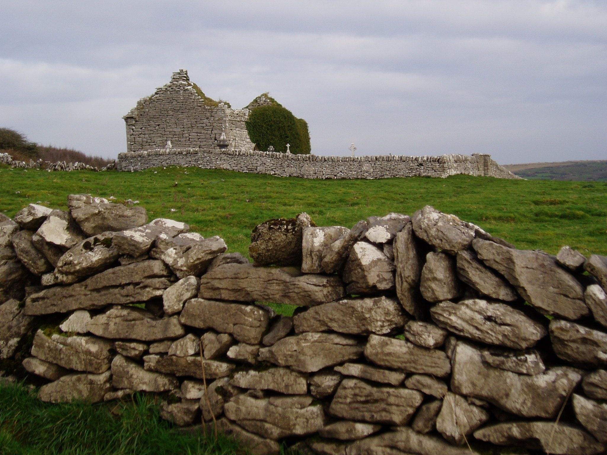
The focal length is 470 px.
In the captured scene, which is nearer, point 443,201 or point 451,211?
point 451,211

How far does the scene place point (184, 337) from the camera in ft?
17.7

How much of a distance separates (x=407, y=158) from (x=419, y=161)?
786 millimetres

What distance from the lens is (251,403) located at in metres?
4.93

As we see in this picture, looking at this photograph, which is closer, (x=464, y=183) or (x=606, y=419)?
(x=606, y=419)

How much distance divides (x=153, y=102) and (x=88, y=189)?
19.2 m

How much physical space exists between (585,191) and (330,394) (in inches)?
891

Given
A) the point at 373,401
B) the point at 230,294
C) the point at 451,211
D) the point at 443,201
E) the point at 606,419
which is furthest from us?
the point at 443,201

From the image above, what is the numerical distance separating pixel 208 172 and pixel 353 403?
26.0 metres

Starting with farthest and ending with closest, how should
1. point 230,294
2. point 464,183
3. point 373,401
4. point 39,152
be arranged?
point 39,152 → point 464,183 → point 230,294 → point 373,401

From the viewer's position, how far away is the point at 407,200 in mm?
20439

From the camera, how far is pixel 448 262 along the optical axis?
179 inches

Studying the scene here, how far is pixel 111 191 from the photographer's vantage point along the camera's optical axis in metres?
20.1

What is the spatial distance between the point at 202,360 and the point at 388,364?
6.84ft

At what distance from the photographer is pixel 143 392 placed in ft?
18.0

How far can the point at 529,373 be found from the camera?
400 cm

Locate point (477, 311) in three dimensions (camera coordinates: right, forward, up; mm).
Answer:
(1582, 4278, -767)

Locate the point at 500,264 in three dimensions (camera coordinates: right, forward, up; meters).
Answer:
(1.79, 4.27, -0.33)

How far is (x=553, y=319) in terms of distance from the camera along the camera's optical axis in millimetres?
4068

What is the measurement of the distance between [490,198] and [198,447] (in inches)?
737

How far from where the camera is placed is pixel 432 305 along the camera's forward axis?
481cm

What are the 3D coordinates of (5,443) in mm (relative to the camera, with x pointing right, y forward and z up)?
(-3060, 4816, -2220)

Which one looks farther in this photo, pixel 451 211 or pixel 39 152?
pixel 39 152
